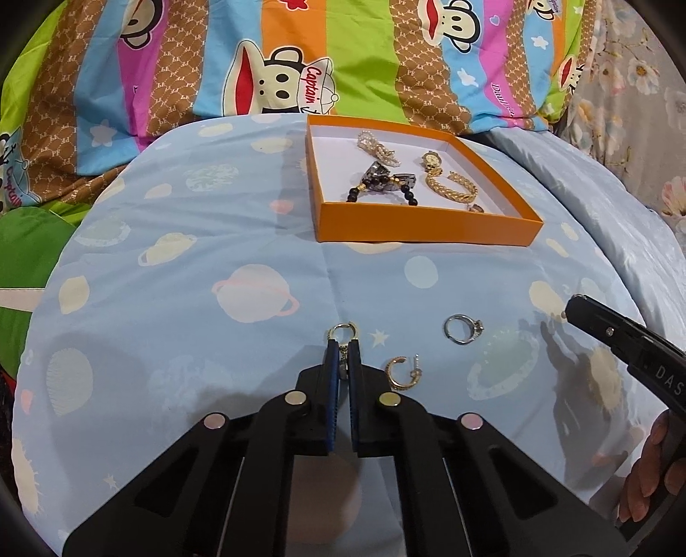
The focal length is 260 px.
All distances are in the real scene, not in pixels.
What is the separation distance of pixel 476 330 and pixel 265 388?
0.409 ft

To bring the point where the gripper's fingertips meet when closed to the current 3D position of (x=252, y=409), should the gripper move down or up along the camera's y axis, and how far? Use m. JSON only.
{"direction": "down", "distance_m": 0.025}

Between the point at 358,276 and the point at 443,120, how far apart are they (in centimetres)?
47.3

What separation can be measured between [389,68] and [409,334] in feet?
1.734

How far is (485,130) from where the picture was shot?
1.457ft

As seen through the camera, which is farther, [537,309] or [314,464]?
[537,309]

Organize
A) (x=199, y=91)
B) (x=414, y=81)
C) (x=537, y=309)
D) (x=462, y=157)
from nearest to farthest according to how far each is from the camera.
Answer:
(x=537, y=309) → (x=462, y=157) → (x=199, y=91) → (x=414, y=81)

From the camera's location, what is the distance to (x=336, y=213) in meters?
0.158

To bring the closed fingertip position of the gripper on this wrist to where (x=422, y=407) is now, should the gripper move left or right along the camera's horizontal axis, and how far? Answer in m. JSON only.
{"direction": "right", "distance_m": 0.025}

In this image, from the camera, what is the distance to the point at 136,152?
0.350 metres

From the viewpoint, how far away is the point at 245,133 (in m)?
0.289

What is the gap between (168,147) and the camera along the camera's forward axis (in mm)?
260

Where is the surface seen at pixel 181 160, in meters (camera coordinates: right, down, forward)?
(-0.183, -0.134, 0.236)

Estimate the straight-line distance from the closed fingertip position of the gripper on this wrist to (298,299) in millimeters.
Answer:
37

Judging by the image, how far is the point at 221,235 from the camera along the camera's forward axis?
169 millimetres

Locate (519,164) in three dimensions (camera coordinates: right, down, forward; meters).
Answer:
(0.359, -0.232, 0.413)

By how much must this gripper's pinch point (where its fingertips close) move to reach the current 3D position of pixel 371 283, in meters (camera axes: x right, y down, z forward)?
(0.017, -0.031, 0.029)

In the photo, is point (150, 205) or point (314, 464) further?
point (150, 205)

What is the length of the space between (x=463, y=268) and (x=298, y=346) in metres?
0.128

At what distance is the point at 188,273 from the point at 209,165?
0.146 metres

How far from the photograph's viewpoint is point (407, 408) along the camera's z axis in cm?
7.3

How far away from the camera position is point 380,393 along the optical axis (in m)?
0.084

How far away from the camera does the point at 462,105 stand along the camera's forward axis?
1.425 ft

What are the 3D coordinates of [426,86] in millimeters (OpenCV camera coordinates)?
(179, -412, 438)

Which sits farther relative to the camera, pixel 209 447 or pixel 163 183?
pixel 163 183

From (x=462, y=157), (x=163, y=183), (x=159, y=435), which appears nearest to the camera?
(x=159, y=435)

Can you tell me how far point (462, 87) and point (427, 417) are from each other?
676 millimetres
